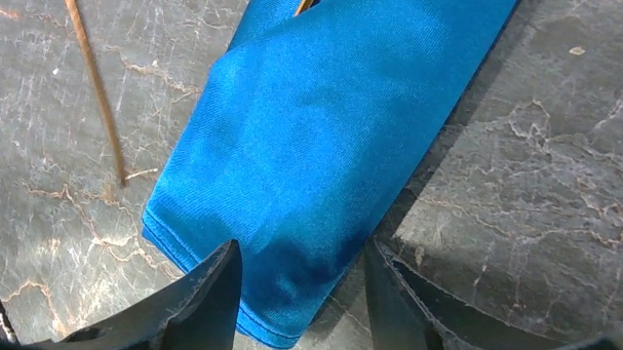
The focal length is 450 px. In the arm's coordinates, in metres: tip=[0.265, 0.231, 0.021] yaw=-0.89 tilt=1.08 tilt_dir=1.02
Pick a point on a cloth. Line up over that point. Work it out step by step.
Cloth: at (338, 80)
Where the gripper would land: (303, 250)
Gap right in the image ~ 0.018 m
Gap up in the image ~ 0.052 m
Image right, in the arm's axes = (cos(yaw), sin(yaw)) = (cos(-0.89), sin(-0.89)) = (0.629, -0.777)
Image up, in the arm's axes = (-sin(yaw), cos(yaw)) = (0.777, 0.629)
Move = gap right * image right + gap up * image up = 0.018 * (0.629, -0.777) + 0.052 * (0.777, 0.629) = (0.052, 0.019) m
New position = tip + move = (0.265, 0.231) + (0.052, 0.019) = (0.317, 0.250) m
Distance to move = sqrt(0.052**2 + 0.019**2) = 0.055 m
Lined up before the move (within 0.02 m)? 0.055 >= 0.02, so no
